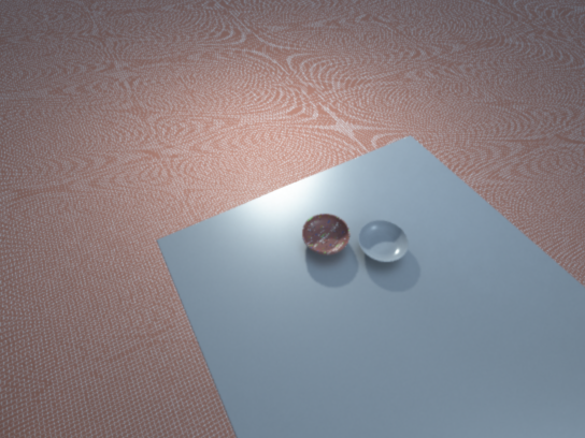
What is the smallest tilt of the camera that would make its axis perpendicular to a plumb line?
53°

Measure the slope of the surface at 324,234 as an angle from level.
0°

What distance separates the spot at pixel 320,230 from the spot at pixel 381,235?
170 millimetres

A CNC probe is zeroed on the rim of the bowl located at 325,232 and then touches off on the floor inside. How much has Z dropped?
30 millimetres

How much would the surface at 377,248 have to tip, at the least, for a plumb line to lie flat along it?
89°

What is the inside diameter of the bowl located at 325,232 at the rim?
124 millimetres

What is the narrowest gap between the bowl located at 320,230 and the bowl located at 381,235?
22 millimetres

